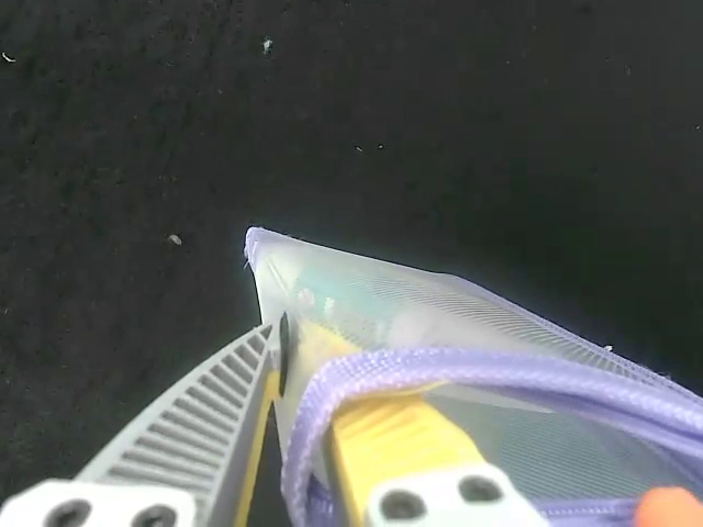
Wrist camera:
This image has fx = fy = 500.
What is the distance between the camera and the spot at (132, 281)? Estimated at 28 centimeters.
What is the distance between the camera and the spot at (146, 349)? Estimated at 28 centimeters.
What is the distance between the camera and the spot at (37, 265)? Estimated at 27 centimeters.
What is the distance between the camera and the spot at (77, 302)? Estimated at 27 centimeters.
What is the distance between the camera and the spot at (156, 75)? Estimated at 29 centimeters.
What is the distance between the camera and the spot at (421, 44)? Estimated at 32 centimeters.
